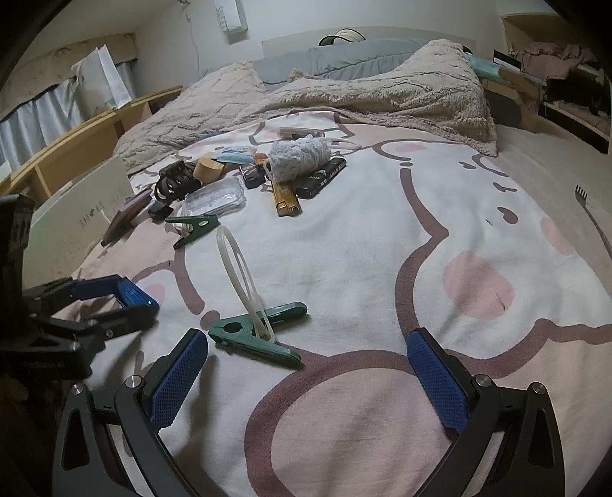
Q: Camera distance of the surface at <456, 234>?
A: 0.134m
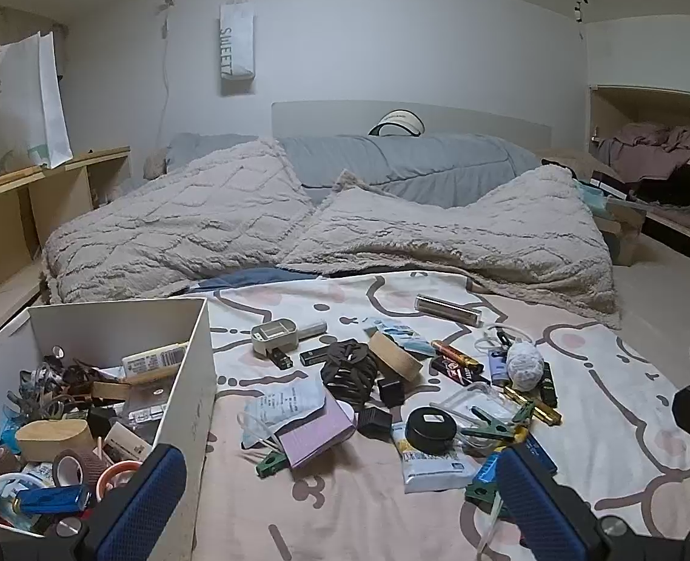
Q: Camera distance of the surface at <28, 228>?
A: 0.869m
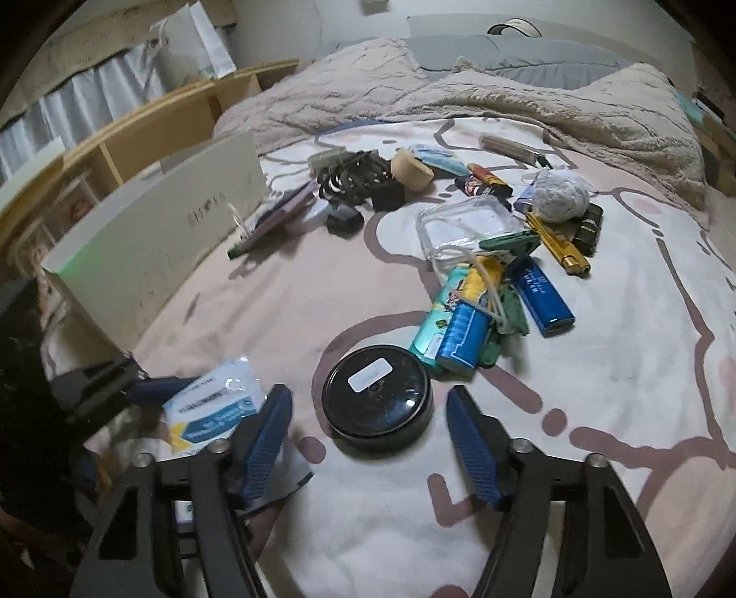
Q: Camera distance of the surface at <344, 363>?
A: 0.127m
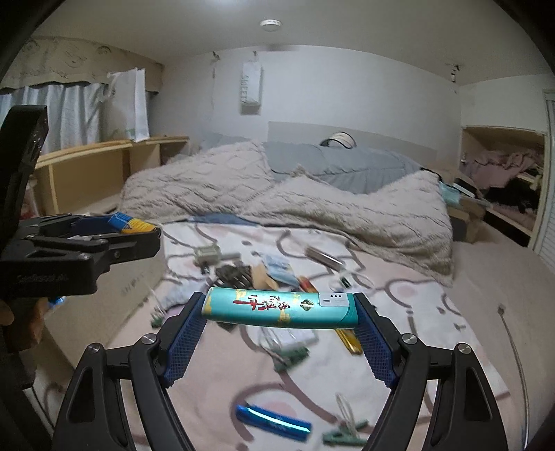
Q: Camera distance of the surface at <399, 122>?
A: 1.060m
